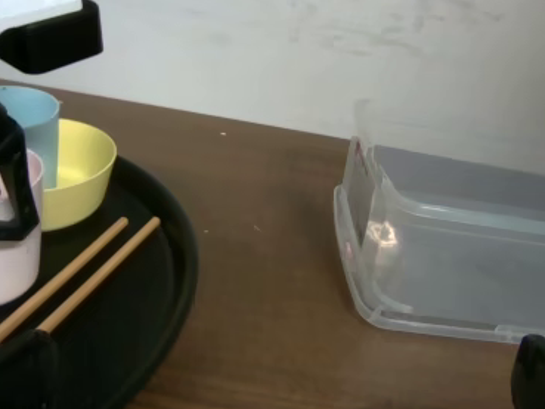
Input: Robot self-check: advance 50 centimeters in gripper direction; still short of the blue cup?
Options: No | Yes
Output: No
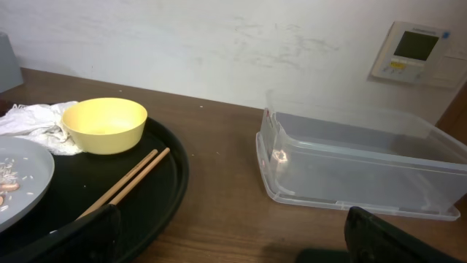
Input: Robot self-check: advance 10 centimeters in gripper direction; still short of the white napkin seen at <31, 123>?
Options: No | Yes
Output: Yes
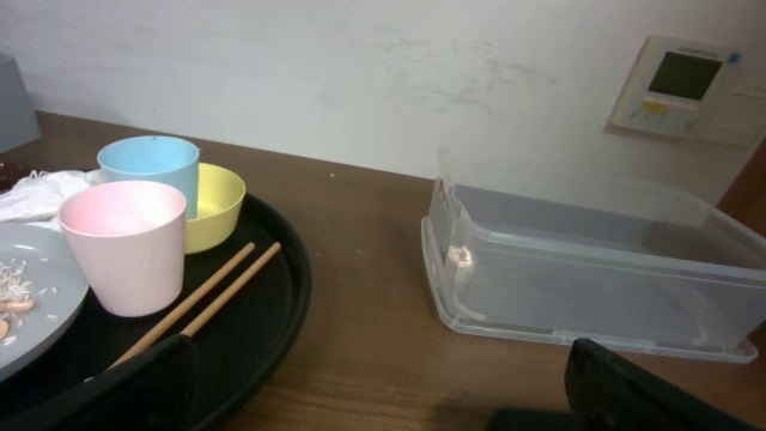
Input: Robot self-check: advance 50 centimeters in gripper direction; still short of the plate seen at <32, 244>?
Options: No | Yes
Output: No
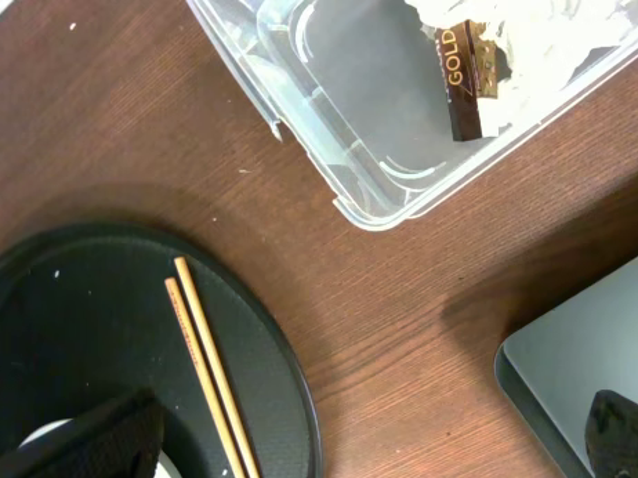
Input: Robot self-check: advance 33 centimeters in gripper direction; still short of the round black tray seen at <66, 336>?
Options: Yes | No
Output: No
